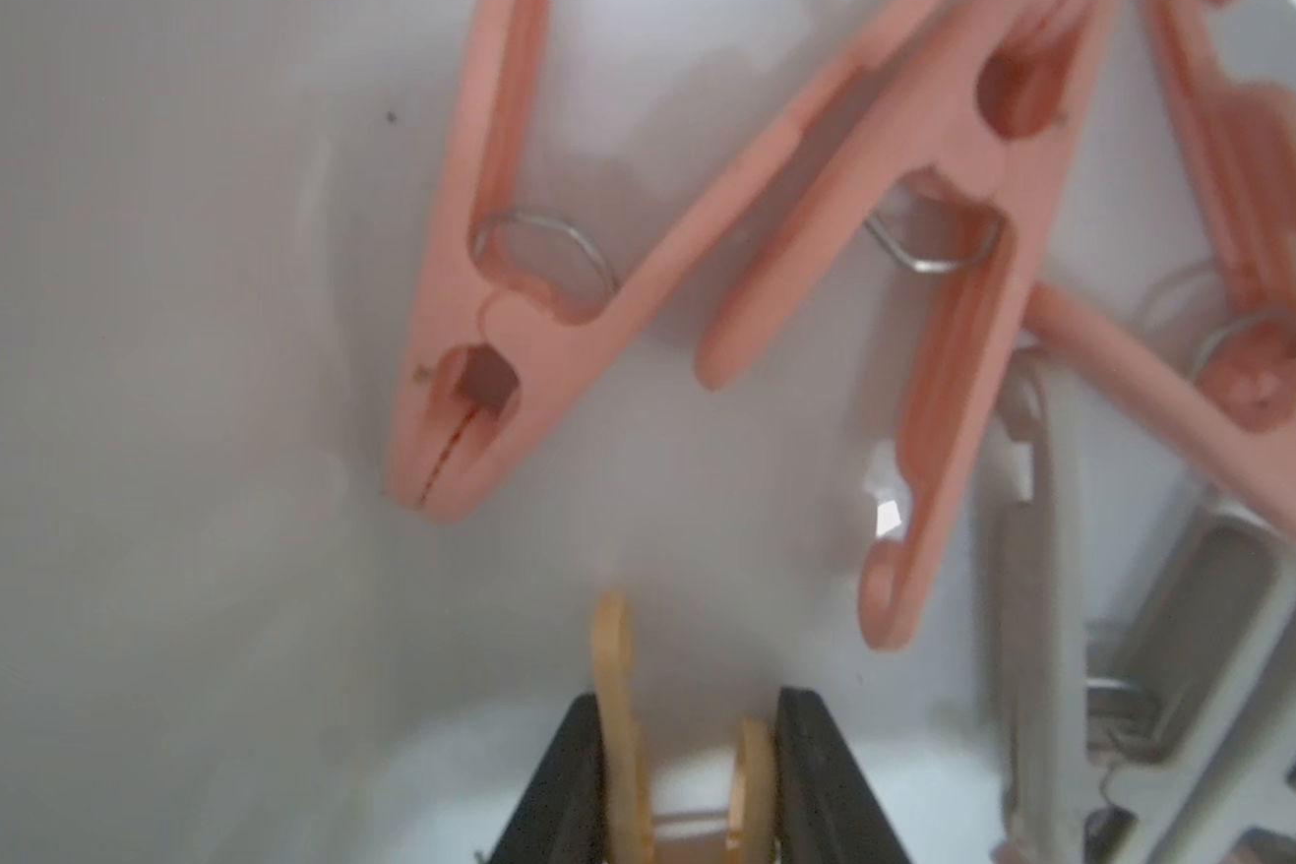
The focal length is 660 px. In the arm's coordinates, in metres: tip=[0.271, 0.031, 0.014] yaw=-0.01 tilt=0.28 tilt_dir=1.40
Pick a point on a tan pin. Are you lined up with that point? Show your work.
Tan pin: pixel (623, 752)
Where the gripper would land: (695, 720)
Error right in the picture ≈ -0.010 m
Error up in the picture ≈ 0.002 m
Picture right, in the arm's axes = (cos(yaw), sin(yaw)) = (cos(-0.01), sin(-0.01)) = (1.000, -0.010)
Picture up, in the arm's axes = (-sin(yaw), cos(yaw)) = (0.010, 1.000)
Move = error right × picture right + error up × picture up = -0.010 × (1.000, -0.010) + 0.002 × (0.010, 1.000) = (-0.010, 0.002) m
Goal = tip + move = (0.271, 0.031) + (-0.010, 0.002) = (0.261, 0.033) m
Distance to move = √((-0.010)² + 0.002²) = 0.010 m
Lined up (within 0.02 m)? 0.010 < 0.02, so yes
